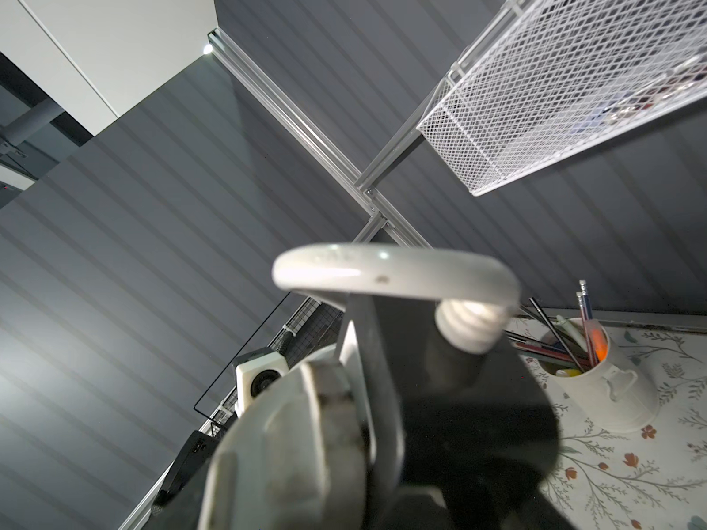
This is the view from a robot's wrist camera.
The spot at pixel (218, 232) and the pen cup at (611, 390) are 73.0 centimeters apart.
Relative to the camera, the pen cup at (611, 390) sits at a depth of 34.8 centimeters.
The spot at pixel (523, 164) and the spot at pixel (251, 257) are 58.3 centimeters apart.
